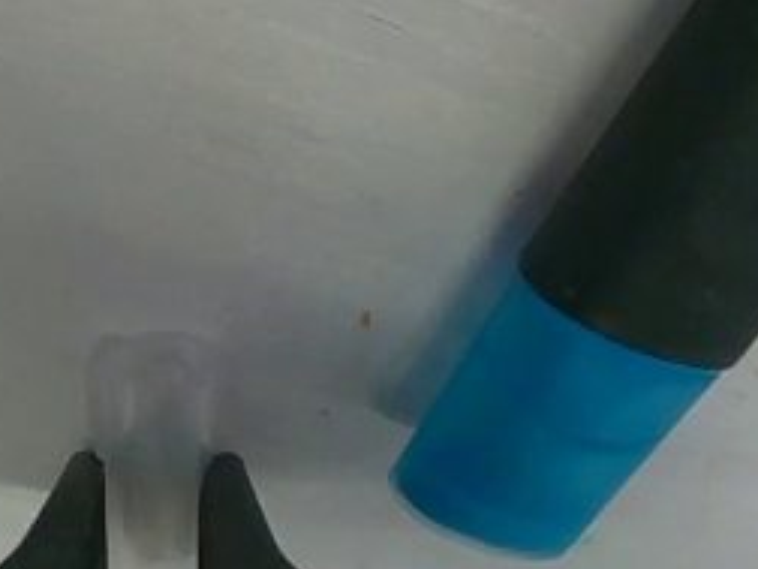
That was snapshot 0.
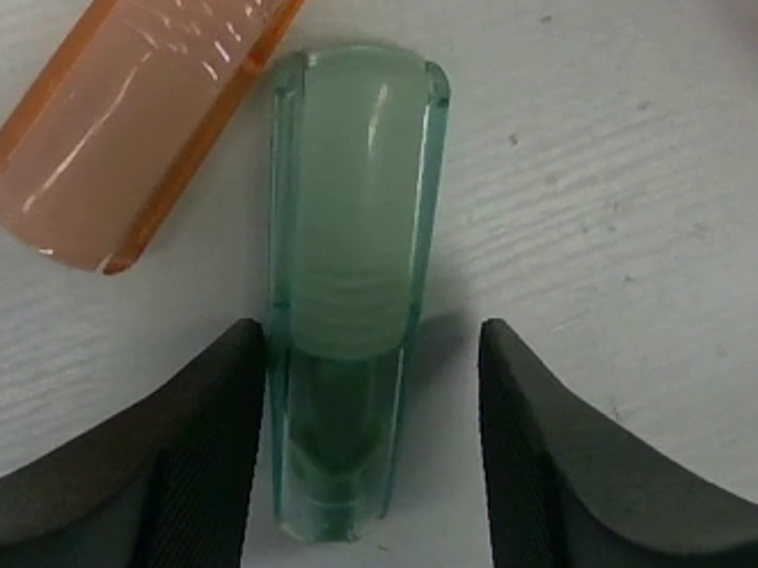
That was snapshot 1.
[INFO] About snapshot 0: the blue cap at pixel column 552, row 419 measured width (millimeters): 23
